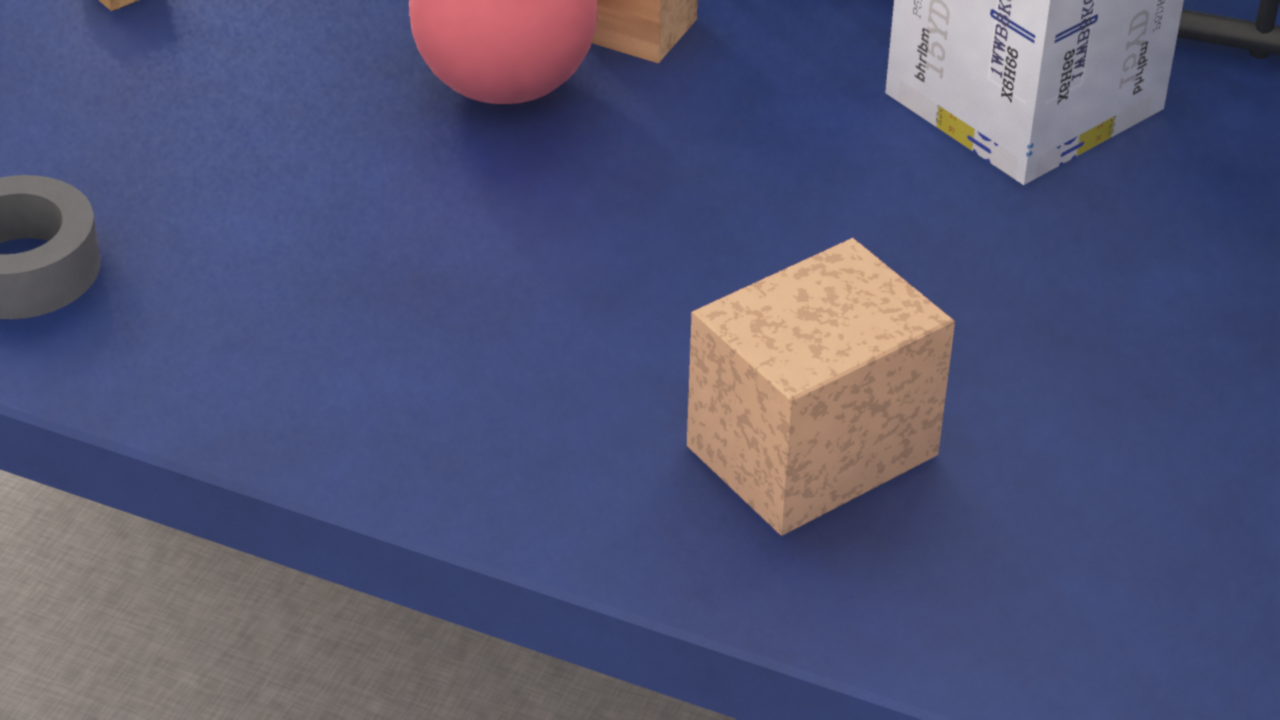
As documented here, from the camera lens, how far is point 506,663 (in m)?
1.822

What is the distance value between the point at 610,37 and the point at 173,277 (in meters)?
0.197

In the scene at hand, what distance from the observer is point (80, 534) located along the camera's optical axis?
1911mm

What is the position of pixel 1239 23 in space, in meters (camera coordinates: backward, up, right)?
(-0.957, 0.124, 0.222)

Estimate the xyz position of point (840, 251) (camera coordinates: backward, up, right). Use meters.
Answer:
(-0.784, 0.033, 0.061)

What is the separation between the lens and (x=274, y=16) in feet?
3.191

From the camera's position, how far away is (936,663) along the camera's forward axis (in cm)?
73.5

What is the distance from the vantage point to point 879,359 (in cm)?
75.0

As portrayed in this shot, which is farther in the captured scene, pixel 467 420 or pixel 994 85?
pixel 994 85

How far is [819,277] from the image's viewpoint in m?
0.775

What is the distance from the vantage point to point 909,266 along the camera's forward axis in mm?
868

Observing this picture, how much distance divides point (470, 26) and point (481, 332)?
4.59 inches

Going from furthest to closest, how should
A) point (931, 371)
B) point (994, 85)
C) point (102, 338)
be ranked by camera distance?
point (994, 85) > point (102, 338) > point (931, 371)

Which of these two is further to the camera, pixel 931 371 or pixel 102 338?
pixel 102 338

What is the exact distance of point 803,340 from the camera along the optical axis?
0.753 meters

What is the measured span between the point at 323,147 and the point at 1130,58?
11.19 inches

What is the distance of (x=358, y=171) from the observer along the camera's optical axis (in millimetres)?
902

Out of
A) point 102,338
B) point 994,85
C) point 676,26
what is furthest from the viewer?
point 676,26

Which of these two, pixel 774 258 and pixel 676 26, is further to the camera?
pixel 676 26

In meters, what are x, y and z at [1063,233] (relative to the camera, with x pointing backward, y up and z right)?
(-0.882, 0.043, 0.144)

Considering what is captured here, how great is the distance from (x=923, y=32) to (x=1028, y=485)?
0.639 ft

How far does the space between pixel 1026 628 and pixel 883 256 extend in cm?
17.1
